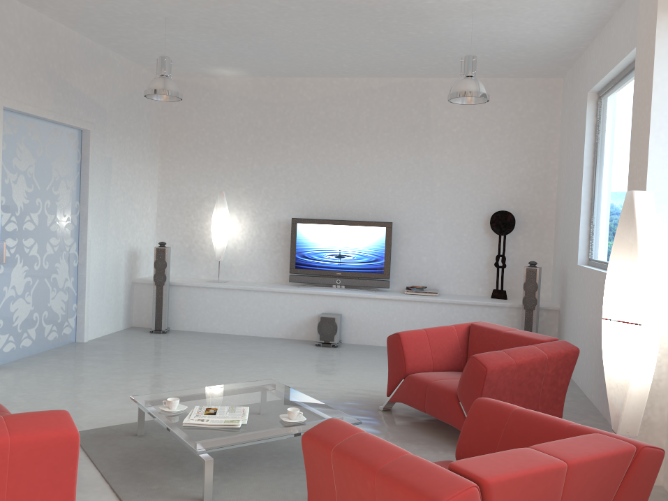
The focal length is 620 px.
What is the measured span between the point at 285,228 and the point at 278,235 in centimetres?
14

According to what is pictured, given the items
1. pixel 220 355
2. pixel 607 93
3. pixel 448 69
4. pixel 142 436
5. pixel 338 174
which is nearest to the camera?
pixel 142 436

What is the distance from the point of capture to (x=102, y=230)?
756cm

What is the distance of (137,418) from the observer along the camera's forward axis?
13.9 feet

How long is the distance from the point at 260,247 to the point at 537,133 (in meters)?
4.01

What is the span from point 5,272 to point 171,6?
3031 mm

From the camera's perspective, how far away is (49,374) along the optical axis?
5790 mm

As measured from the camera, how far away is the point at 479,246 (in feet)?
26.8

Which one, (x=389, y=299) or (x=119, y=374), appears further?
(x=389, y=299)

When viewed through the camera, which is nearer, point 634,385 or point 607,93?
point 634,385

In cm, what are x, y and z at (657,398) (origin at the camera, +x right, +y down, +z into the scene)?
(199, 91, 381)

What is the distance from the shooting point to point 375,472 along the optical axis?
2.17 m

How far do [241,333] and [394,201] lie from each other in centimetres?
268

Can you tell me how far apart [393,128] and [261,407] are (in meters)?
5.14

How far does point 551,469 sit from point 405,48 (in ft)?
18.5

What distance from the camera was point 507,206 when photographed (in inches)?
318

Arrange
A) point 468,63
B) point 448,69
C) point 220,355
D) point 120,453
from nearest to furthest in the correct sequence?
point 120,453 → point 468,63 → point 220,355 → point 448,69

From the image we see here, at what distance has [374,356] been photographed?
23.6ft

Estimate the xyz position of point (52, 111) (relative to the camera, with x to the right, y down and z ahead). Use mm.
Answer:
(-2952, -1454, 6465)

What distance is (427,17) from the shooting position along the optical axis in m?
5.83

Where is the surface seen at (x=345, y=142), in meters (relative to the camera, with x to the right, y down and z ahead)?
(0.16, -1.48, 8.43)

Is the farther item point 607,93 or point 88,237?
point 88,237

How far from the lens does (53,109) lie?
6483 mm
